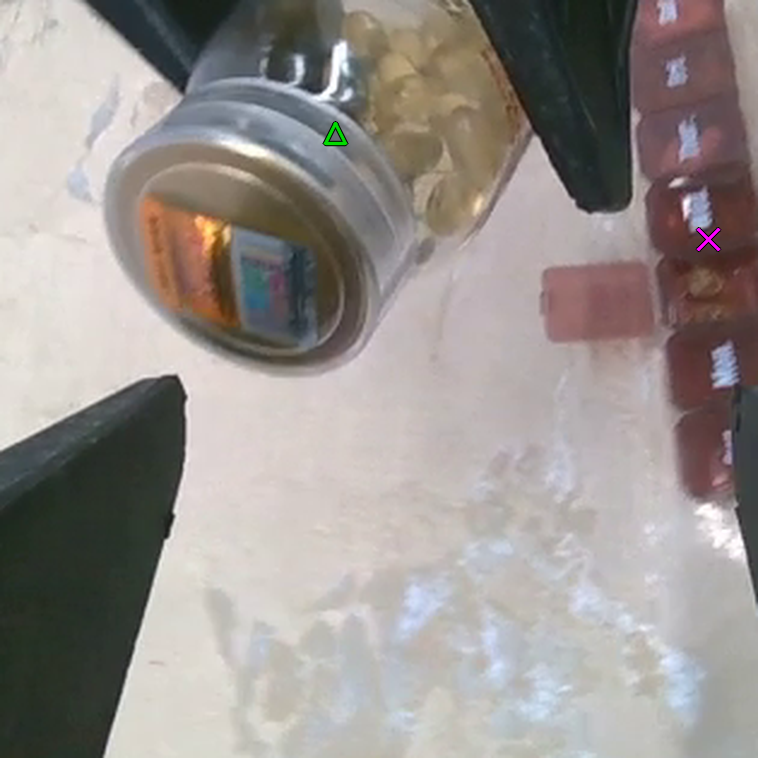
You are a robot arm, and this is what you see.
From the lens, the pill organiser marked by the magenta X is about 32.9 cm away.
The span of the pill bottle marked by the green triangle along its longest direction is 6.2 cm.
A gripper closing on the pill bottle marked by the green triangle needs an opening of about 4.3 cm.
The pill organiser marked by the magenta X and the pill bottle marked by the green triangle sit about 23.3 cm from each other.
